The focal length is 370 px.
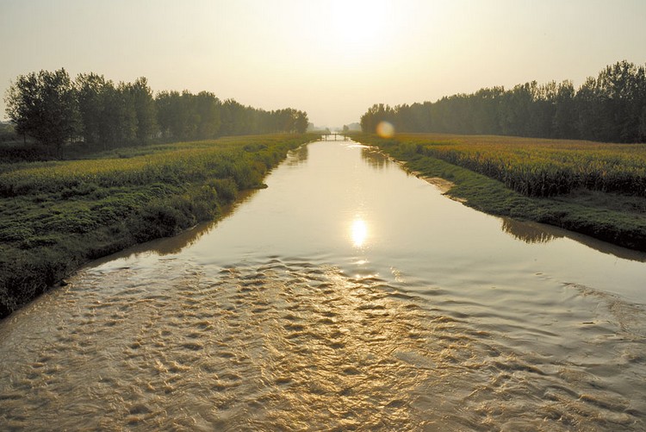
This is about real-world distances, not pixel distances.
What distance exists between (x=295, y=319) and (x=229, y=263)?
432 centimetres

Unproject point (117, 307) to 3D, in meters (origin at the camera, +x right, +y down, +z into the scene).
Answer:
(-4.63, 2.06, 8.38)

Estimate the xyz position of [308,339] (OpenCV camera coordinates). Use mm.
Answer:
(-265, 2297, 6938)

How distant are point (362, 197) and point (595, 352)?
52.5 ft

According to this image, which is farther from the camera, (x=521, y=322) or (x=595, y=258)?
(x=595, y=258)

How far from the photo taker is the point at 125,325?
7.55 meters

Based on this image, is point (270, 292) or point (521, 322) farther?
point (270, 292)

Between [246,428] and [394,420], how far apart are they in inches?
76.8

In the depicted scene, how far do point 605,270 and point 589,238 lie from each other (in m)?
3.76

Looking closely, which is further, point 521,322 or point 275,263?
point 275,263

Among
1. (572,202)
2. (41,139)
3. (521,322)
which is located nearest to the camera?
(521,322)

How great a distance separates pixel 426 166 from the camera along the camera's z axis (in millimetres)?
35625

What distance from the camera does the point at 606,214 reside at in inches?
593

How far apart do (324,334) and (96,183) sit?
53.4ft

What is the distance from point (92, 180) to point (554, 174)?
23.5m

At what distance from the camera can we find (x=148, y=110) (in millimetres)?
67750

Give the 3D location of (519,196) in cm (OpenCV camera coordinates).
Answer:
(1032, -104, 1950)

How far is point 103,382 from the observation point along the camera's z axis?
5.75 metres

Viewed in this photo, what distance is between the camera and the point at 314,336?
702 centimetres

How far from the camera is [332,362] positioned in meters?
6.21

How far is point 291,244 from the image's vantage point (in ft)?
42.6

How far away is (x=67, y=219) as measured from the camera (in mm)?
12625

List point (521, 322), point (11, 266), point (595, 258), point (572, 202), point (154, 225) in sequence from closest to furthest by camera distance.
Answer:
point (521, 322) → point (11, 266) → point (595, 258) → point (154, 225) → point (572, 202)
